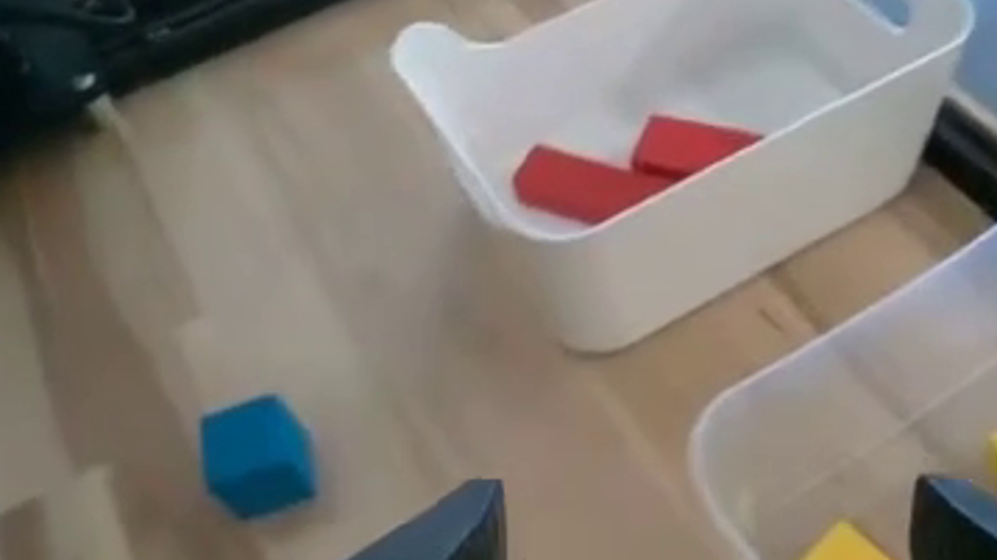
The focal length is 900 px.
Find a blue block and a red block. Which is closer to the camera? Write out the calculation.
Blue block: pixel (260, 466), depth: about 31.7 cm
Red block: pixel (680, 146), depth: about 39.8 cm
Depths: 31.7 < 39.8
Closer to the camera: blue block
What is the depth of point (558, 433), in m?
0.35
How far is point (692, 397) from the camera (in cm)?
34.9
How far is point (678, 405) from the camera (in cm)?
34.7
